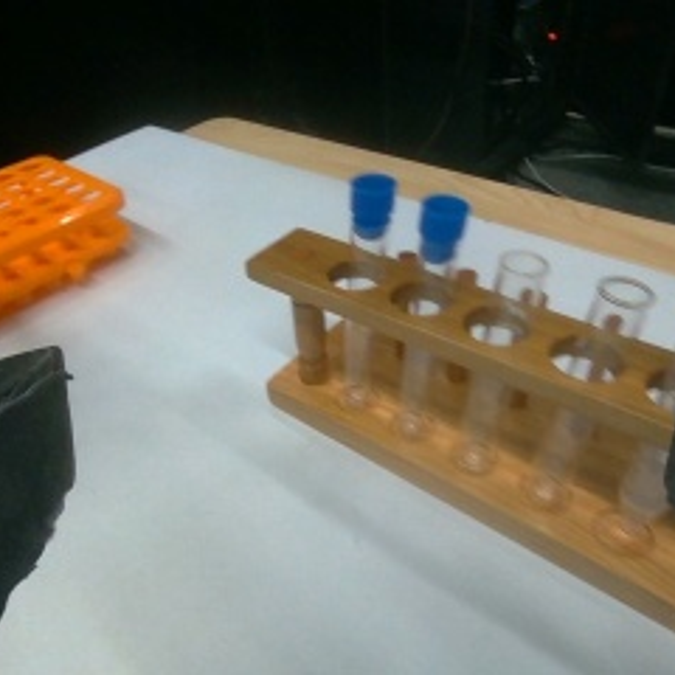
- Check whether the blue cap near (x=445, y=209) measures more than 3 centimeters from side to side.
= No.
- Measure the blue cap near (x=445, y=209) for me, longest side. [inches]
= 1
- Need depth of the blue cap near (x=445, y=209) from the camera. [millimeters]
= 201
